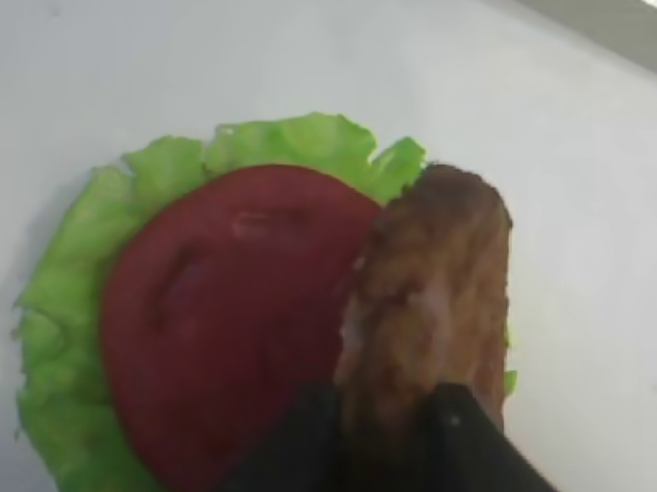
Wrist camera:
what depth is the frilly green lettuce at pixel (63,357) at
188 mm

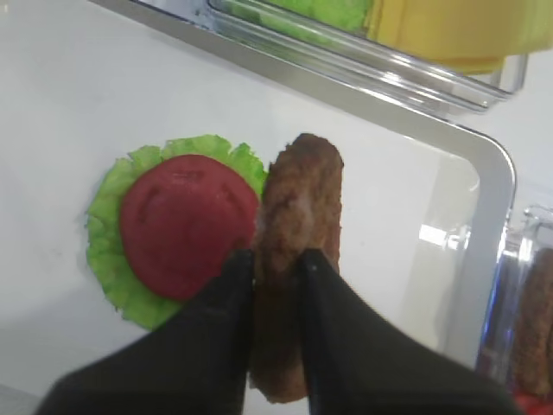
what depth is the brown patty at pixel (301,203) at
117 mm

